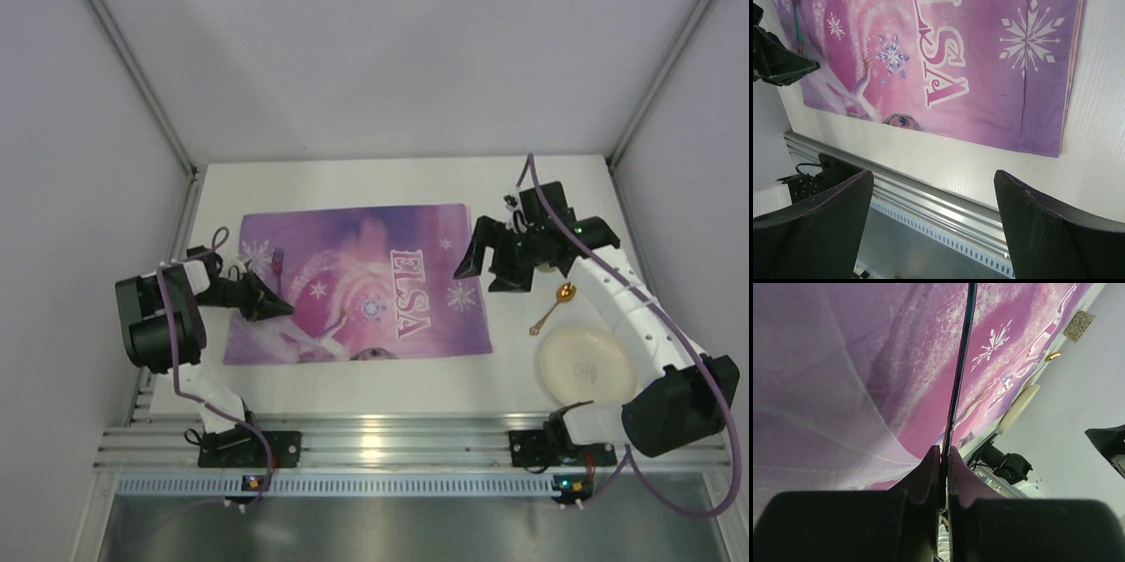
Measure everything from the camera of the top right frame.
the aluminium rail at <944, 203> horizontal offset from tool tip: 1.6 centimeters to the right
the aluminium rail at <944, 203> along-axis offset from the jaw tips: 11.5 centimeters
